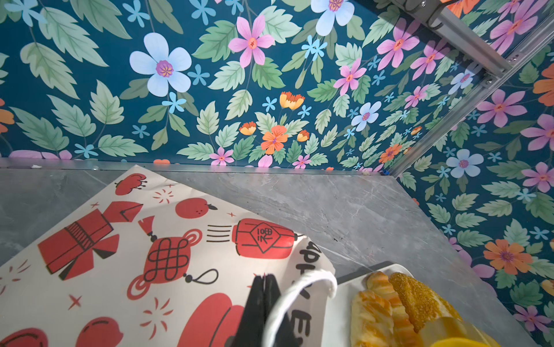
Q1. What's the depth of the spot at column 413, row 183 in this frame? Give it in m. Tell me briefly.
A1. Around 0.757 metres.

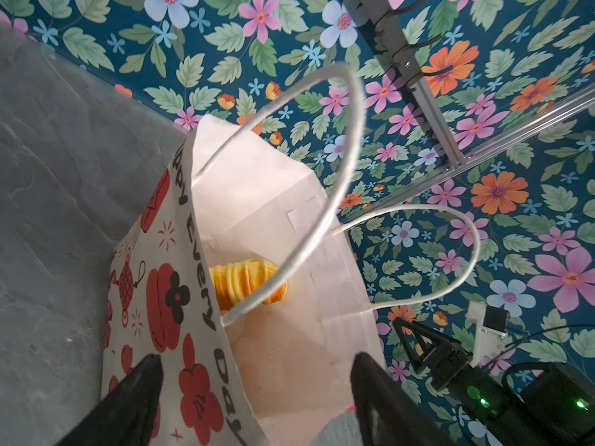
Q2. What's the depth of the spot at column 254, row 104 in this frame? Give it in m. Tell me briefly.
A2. Around 0.554 metres.

